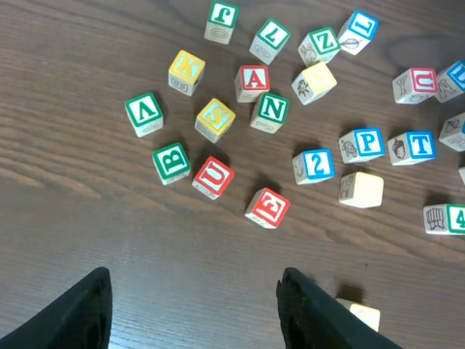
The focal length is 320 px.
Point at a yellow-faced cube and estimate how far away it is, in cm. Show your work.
Position in the image: (216, 116)
Endpoints: (202, 134), (225, 106)
Span in the image = sqrt((225 - 202)^2 + (134 - 106)^2) = 36 px
True span: about 3.7 cm
Distance from the camera = focal length * true span / span in the image = 320 * 3.7 / 36 = 32.9 cm
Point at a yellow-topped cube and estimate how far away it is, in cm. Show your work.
Position in the image: (313, 83)
Endpoints: (305, 70), (322, 96)
Span in the image = sqrt((322 - 305)^2 + (96 - 70)^2) = 31 px
True span: about 3.4 cm
Distance from the camera = focal length * true span / span in the image = 320 * 3.4 / 31 = 35.1 cm
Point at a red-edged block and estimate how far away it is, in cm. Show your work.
Position in the image: (214, 175)
Endpoints: (203, 192), (222, 164)
Span in the image = sqrt((222 - 203)^2 + (192 - 164)^2) = 34 px
True span: about 3.3 cm
Distance from the camera = focal length * true span / span in the image = 320 * 3.3 / 34 = 31.1 cm
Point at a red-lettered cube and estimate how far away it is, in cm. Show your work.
Position in the image: (253, 76)
Endpoints: (252, 65), (252, 101)
Span in the image = 101 - 65 = 36 px
True span: about 3.7 cm
Distance from the camera = focal length * true span / span in the image = 320 * 3.7 / 36 = 32.9 cm
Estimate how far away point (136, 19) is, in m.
0.367
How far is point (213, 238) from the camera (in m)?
0.325
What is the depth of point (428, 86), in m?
0.348
